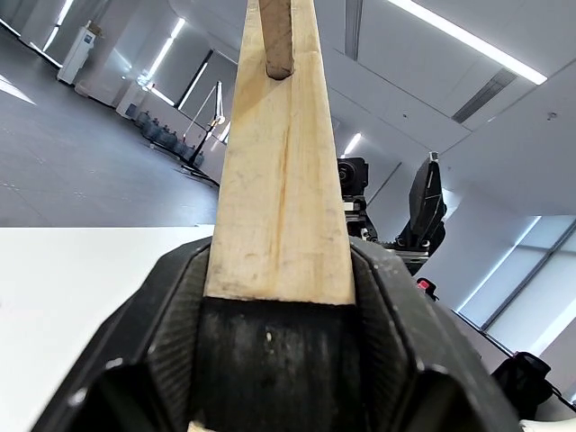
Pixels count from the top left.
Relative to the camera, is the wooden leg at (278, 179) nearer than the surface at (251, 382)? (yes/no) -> no
